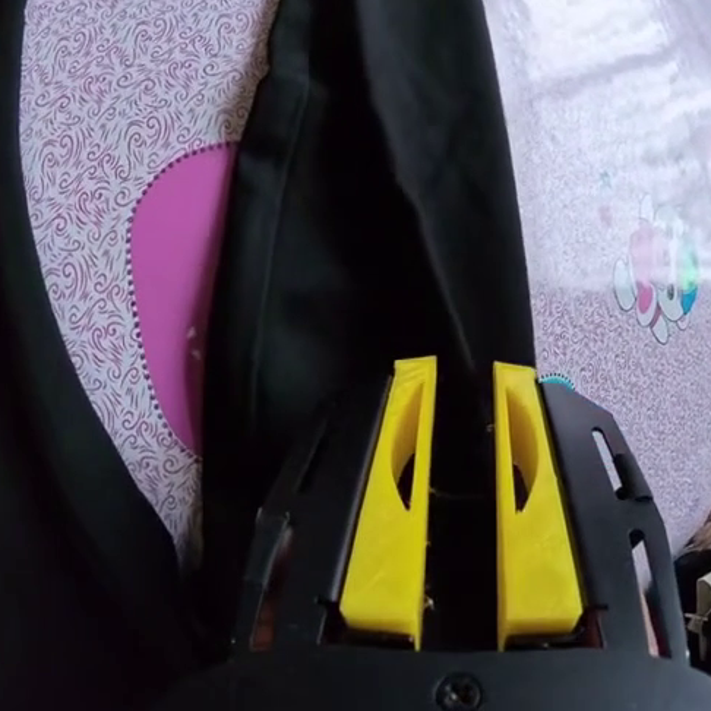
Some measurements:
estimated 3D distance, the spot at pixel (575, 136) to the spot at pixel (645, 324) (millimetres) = 152
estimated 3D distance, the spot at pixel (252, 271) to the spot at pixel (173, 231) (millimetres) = 38
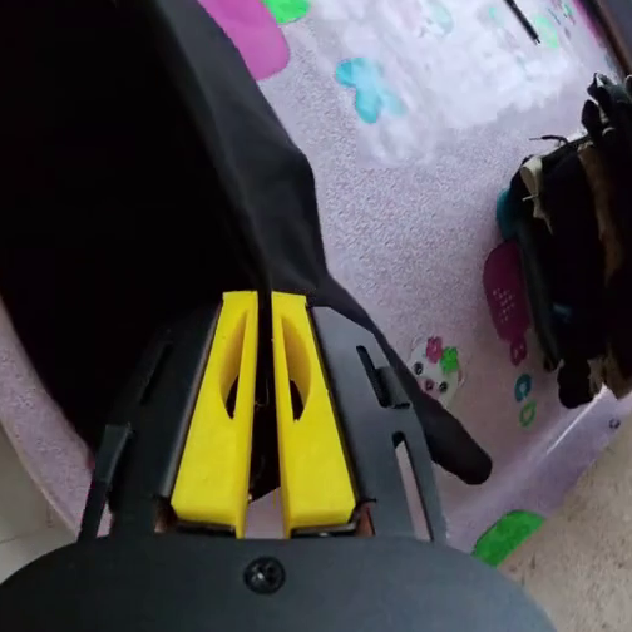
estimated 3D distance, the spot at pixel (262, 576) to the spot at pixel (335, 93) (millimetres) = 426
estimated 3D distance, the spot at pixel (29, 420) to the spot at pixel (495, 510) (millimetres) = 678
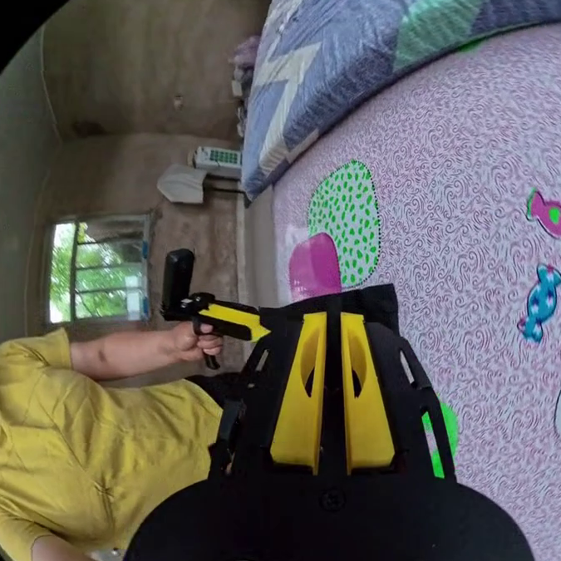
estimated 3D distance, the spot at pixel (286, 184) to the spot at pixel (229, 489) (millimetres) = 361
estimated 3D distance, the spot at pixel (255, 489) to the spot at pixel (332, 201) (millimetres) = 249
